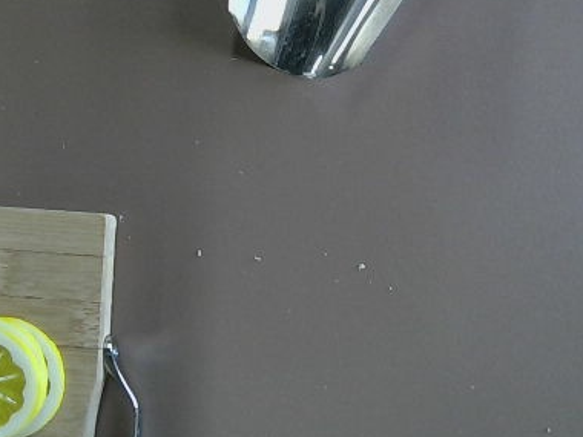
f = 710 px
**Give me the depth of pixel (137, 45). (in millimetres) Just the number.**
355

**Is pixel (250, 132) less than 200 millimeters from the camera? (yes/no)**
No.

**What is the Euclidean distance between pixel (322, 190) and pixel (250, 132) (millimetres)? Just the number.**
46

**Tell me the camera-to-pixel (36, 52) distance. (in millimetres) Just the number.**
355

